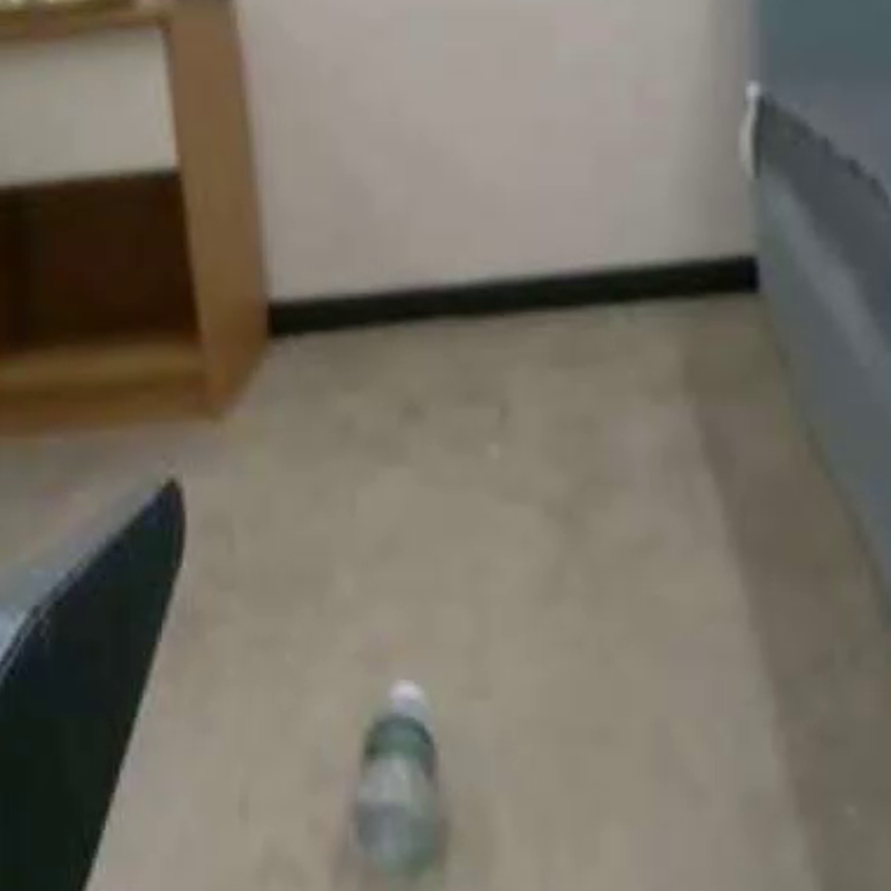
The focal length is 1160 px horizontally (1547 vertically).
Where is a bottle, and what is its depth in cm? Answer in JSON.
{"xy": [397, 786], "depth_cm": 79.0}
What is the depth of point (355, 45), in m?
1.848
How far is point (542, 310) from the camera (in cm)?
191.9
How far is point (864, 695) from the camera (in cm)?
94.1
